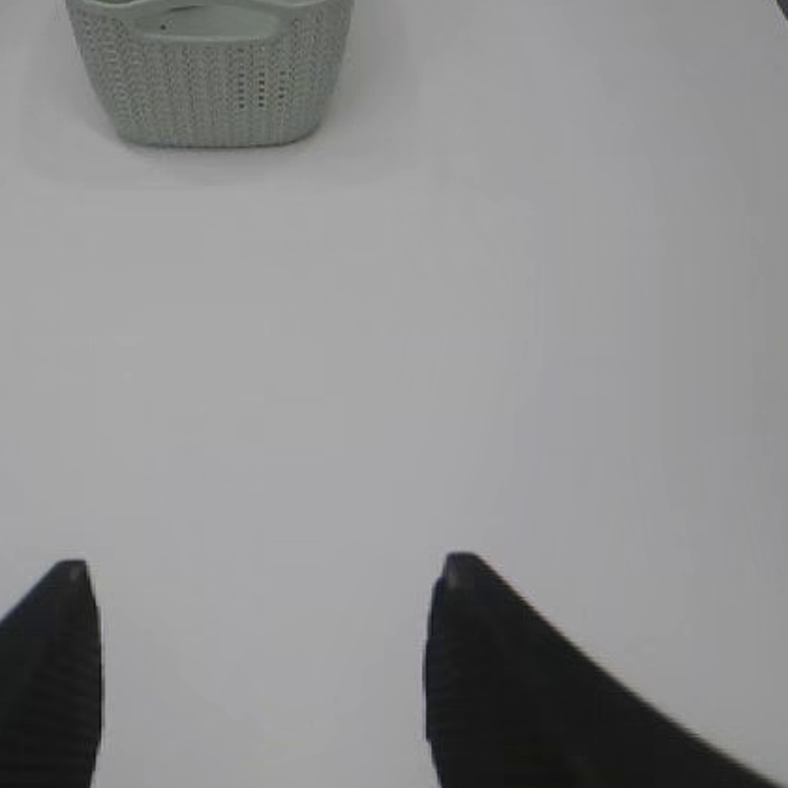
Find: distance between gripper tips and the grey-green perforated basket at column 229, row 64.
38.8 centimeters

